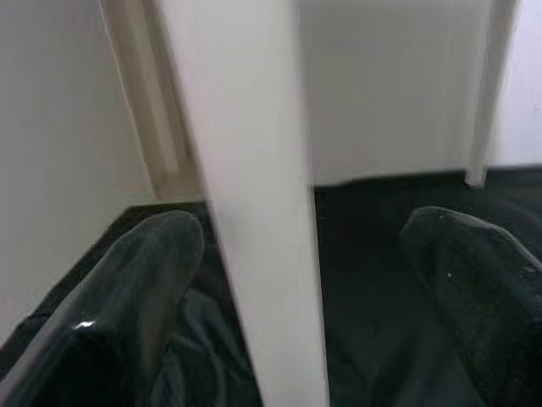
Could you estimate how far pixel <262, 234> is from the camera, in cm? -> The camera is 11.4 centimetres from pixel <262, 234>.
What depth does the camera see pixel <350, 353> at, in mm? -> Looks like 271 millimetres.
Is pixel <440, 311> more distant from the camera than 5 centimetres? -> Yes.
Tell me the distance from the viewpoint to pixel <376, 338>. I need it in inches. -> Approximately 11.0 inches.
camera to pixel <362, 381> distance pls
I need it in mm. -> 249 millimetres from the camera.
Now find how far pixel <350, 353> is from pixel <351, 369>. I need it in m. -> Straight line: 0.014 metres.
